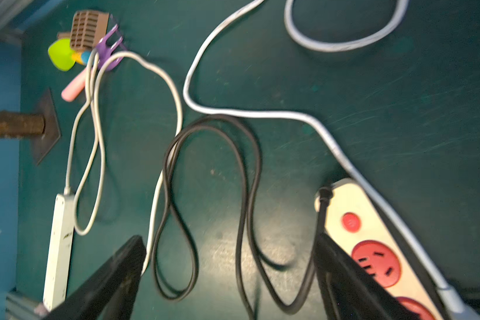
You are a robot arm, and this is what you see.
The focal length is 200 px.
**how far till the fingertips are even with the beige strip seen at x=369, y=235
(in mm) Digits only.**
61

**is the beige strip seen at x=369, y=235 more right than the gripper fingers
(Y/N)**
Y

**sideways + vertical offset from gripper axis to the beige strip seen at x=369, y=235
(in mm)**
130 right, 66 down

